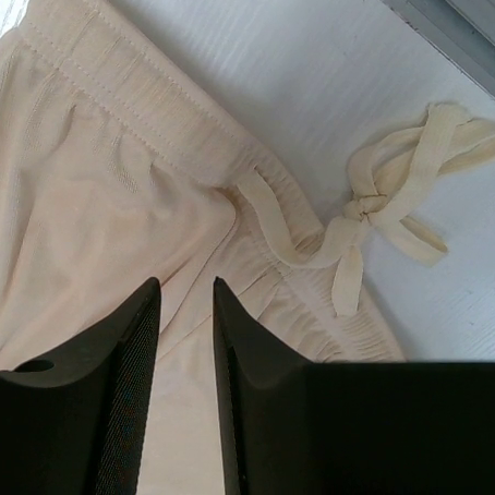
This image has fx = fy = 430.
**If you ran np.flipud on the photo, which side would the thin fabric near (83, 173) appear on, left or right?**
left

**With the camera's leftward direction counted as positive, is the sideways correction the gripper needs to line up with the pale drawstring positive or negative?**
negative

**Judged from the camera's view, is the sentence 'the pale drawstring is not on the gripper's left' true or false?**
true

